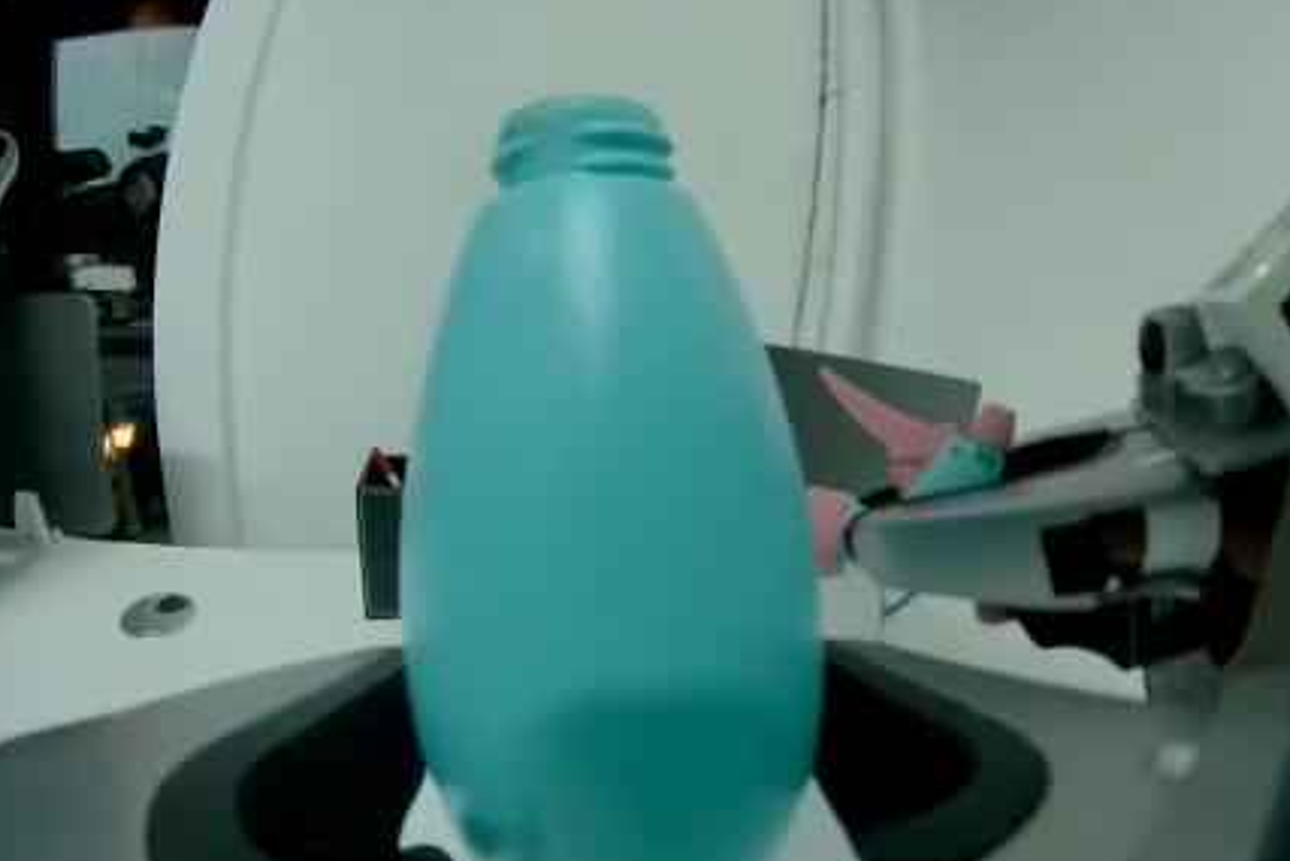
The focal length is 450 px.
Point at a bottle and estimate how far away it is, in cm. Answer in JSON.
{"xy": [611, 560], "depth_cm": 6.5}
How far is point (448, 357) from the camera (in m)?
0.078
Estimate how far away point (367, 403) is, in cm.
58.2
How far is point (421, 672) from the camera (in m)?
0.076
